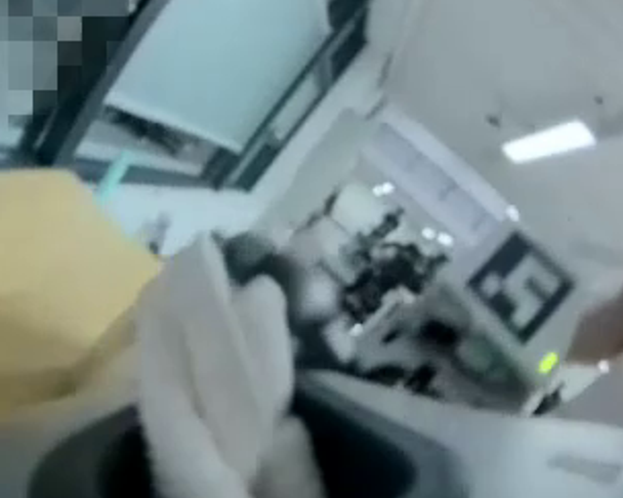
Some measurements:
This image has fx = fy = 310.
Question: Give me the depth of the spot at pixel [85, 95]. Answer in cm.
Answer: 79

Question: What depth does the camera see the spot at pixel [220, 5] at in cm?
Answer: 102

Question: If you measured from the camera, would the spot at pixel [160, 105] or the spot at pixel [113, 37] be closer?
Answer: spot at pixel [113, 37]

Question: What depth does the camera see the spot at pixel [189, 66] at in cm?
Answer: 116

